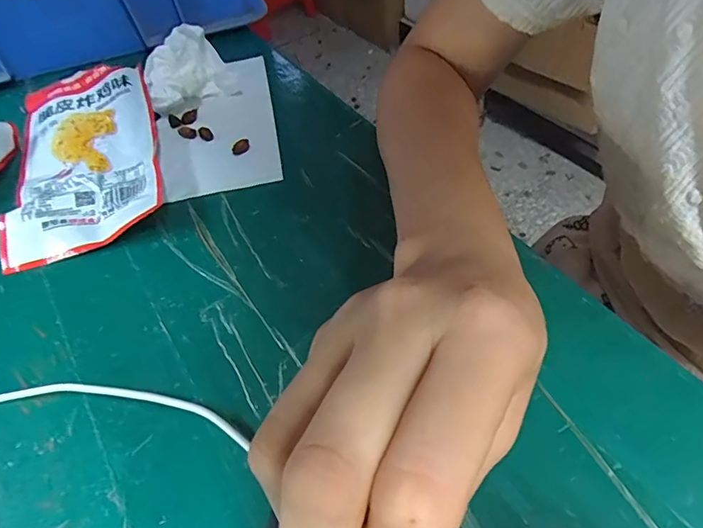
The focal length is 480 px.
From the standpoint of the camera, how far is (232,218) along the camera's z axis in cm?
30.0

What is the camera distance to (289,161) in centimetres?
33.2

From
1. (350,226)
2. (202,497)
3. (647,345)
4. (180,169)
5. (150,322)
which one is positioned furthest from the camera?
(180,169)

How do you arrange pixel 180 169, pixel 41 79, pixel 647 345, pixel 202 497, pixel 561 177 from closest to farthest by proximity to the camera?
pixel 202 497, pixel 647 345, pixel 180 169, pixel 41 79, pixel 561 177

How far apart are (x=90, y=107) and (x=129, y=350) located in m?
0.227

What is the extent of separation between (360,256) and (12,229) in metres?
0.215

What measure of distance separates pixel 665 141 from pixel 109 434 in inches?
10.93

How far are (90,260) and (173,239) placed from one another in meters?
0.049

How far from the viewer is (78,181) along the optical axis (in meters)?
0.321

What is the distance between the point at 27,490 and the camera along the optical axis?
20.7 centimetres

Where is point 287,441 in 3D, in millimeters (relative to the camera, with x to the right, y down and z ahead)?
(-14, 38, 104)

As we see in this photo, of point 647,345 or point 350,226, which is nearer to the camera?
point 647,345

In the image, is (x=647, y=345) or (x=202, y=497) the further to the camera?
(x=647, y=345)

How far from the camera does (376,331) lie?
0.109 m

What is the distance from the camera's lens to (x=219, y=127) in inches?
14.17

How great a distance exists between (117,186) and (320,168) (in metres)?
0.132

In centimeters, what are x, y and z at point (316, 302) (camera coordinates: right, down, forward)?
(-1.9, 2.1, 25.8)

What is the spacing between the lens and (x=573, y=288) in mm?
247

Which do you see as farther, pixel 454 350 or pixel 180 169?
pixel 180 169

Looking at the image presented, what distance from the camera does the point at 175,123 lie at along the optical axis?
362 mm

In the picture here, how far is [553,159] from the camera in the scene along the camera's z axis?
1342mm

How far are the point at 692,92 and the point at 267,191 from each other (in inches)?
9.06

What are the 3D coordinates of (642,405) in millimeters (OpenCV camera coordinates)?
(126, 61, 205)
